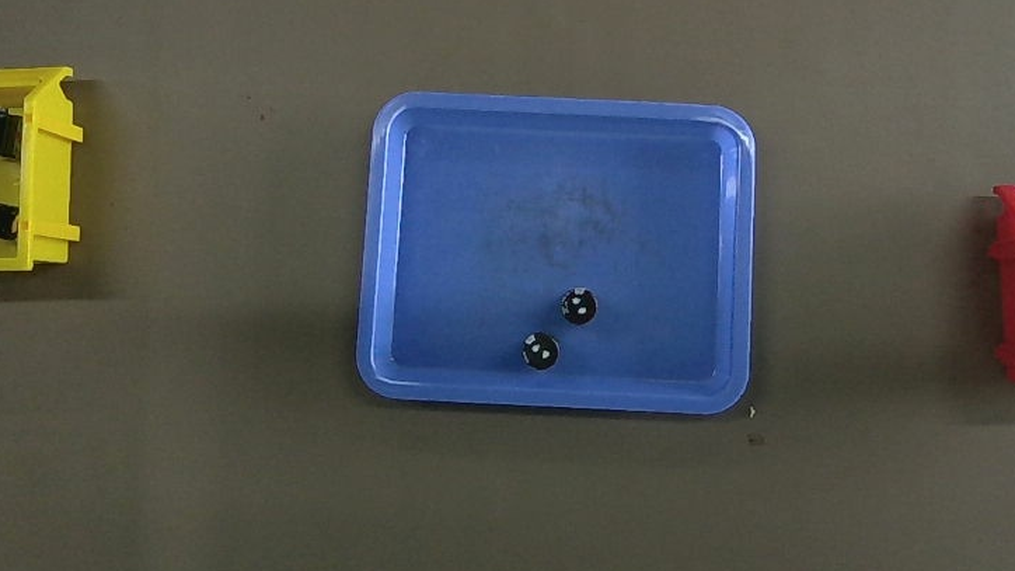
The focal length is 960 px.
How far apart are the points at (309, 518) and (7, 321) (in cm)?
31.7
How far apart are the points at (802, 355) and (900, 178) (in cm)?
18.0
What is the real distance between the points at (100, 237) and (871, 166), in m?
0.686
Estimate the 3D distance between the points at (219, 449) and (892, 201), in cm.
63.1
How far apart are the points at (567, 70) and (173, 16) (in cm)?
36.3
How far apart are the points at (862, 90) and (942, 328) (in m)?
0.223
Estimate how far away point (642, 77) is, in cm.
87.3
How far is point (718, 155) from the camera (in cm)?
85.6
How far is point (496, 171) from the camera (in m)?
0.857
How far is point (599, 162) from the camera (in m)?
0.857
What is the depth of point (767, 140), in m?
0.857
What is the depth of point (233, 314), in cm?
84.7
